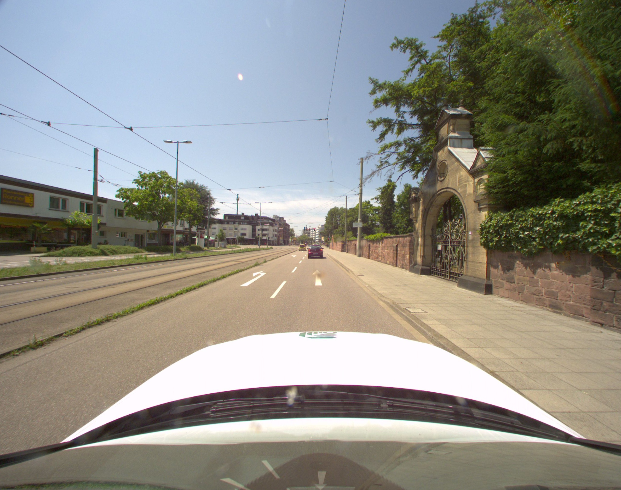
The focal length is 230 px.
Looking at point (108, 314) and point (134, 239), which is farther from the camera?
point (134, 239)

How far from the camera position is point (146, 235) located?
42.0 meters

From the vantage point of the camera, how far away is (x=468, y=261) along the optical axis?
24.3ft

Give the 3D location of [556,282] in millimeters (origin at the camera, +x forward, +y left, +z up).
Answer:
(4832, -5020, -797)

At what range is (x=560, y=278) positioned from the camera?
4.75 m

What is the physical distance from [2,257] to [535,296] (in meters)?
33.3

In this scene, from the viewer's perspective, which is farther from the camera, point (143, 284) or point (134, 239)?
point (134, 239)

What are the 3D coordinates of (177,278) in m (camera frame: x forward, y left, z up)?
(10.05, 5.93, -1.50)

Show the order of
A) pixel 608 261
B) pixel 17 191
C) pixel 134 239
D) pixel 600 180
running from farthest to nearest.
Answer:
pixel 134 239 > pixel 17 191 > pixel 600 180 > pixel 608 261

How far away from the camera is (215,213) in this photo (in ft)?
227

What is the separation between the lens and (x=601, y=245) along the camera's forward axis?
387 centimetres

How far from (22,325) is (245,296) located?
4265mm

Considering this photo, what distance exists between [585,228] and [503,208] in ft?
8.56

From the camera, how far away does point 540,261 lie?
5.20 meters

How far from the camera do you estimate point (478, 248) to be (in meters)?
6.99

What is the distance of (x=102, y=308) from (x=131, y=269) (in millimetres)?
8783

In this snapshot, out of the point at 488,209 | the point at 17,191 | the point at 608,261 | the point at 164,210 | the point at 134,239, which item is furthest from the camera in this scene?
the point at 134,239

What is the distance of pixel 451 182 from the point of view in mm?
8473

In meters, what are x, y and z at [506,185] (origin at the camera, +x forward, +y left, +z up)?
(6.23, -5.13, 1.53)

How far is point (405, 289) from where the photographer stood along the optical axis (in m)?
7.43

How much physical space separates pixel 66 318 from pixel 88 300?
5.93 feet

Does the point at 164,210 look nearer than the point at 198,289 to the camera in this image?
No

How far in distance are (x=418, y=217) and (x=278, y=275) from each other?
23.9ft
